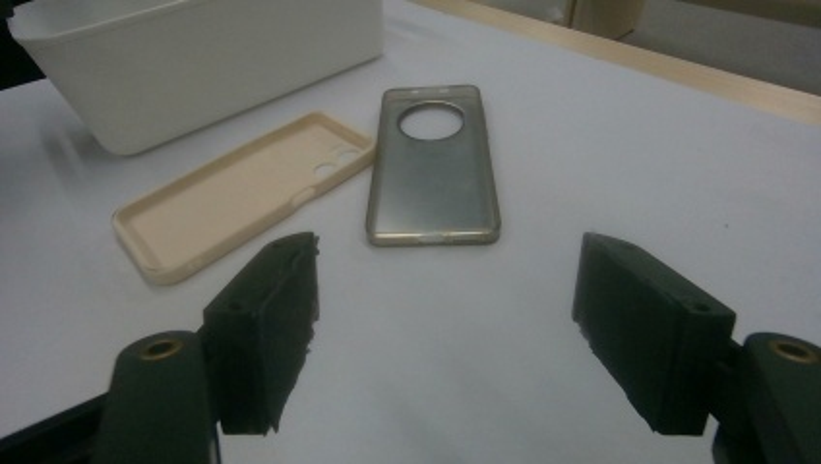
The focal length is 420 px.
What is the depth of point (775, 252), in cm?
22.3
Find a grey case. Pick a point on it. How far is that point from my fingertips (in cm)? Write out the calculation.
Where the fingertips would meet: pixel (443, 256), depth ≈ 11.2 cm
Grey case: pixel (436, 174), depth ≈ 28.5 cm
Ahead = object depth - fingertip depth = 28.5 - 11.2 = 17.3 cm
Right of the fingertips ≈ 0.9 cm
Down from the fingertips ≈ -4.5 cm
Straight-line distance = √(ahead² + right² + down²) = √(17.3² + 0.9² + (-4.5)²) = 17.9 cm
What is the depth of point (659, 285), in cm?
7.3
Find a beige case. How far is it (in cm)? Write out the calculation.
Location: (233, 194)
Edges: (130, 255), (364, 133)
Span in the image = √((364 - 130)² + (255 - 133)²) = 264 px
True span ≈ 17.0 cm
Depth = focal length × true span / span in the image = 420 × 17.0 / 264 = 27.0 cm
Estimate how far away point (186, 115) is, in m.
0.33
